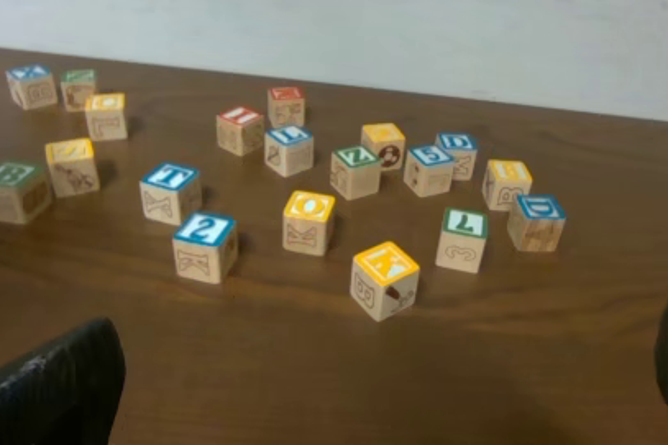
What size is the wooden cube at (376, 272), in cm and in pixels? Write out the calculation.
True span ≈ 4.5 cm
Opposite edges: (357, 254), (410, 306)
Span in the image = √((410 - 357)² + (306 - 254)²) = 74 px
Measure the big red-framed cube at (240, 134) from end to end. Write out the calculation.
True span ≈ 4.2 cm
Opposite edges: (240, 107), (240, 155)
Span in the image = 155 - 107 = 48 px
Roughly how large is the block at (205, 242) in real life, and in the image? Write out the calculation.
True span ≈ 4.2 cm
Opposite edges: (205, 214), (205, 281)
Span in the image = 281 - 214 = 67 px
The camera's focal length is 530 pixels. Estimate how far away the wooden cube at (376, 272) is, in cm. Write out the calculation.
Distance = focal length · true span / span in the image = 530 · 4.5 / 74 = 32.2 cm
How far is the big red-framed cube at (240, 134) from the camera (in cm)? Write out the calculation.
Distance = focal length · true span / span in the image = 530 · 4.2 / 48 = 46.4 cm
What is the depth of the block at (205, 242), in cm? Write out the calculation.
Distance = focal length · true span / span in the image = 530 · 4.2 / 67 = 33.2 cm
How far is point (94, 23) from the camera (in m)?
0.59
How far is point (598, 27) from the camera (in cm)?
57.4
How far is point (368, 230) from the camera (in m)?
0.39
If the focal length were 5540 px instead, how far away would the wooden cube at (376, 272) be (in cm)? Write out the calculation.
Distance = focal length · true span / span in the image = 5540 · 4.5 / 74 = 336.9 cm
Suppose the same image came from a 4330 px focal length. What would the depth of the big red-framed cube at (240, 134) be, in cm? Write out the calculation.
Distance = focal length · true span / span in the image = 4330 · 4.2 / 48 = 378.9 cm
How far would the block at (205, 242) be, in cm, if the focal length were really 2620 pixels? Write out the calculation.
Distance = focal length · true span / span in the image = 2620 · 4.2 / 67 = 164.2 cm
